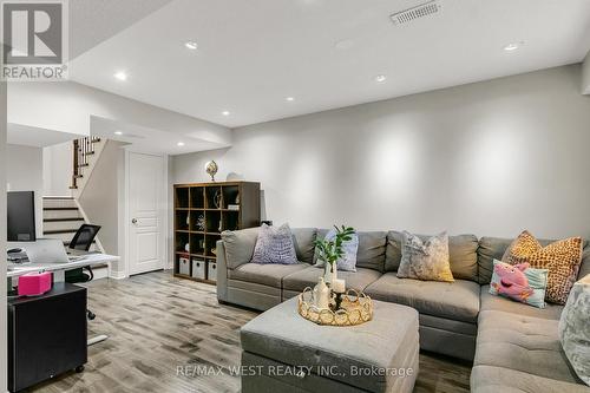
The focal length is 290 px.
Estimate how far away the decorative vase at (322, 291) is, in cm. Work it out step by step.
Endpoints: (321, 276), (321, 309)
Physical size ≈ 22.7 cm
Size in the image = 309 - 276 = 33 px
Depth = focal length * physical size / size in the image = 290 * 22.7 / 33 = 199.5 cm
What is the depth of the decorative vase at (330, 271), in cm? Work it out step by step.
Endpoints: (328, 262), (328, 283)
Physical size ≈ 15.4 cm
Size in the image = 283 - 262 = 21 px
Depth = focal length * physical size / size in the image = 290 * 15.4 / 21 = 212.7 cm
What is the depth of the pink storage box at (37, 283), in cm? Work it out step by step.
Endpoints: (17, 283), (52, 283)
Physical size ≈ 25.1 cm
Size in the image = 52 - 17 = 35 px
Depth = focal length * physical size / size in the image = 290 * 25.1 / 35 = 208.0 cm
